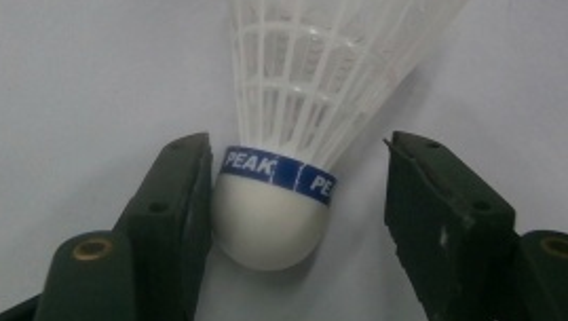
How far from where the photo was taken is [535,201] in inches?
5.22

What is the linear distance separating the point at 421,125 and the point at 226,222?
7.0cm

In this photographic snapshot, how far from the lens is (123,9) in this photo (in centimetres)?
13.2

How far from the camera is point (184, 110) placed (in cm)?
12.3

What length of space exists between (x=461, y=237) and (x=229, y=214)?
1.74 inches

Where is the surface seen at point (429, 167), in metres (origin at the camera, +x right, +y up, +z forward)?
(0.026, -0.001, 0.083)

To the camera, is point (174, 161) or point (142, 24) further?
point (142, 24)

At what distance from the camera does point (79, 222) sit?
0.347 feet

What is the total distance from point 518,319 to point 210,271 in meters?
0.064

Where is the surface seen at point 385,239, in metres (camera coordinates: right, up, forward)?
(0.025, -0.020, 0.119)

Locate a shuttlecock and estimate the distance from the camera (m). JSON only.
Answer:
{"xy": [313, 79], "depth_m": 0.093}

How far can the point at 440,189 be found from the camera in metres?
0.078

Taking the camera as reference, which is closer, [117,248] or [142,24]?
[117,248]

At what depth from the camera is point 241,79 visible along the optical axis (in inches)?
3.35

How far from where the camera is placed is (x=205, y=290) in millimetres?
106

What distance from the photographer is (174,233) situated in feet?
0.216

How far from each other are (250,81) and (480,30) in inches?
4.07
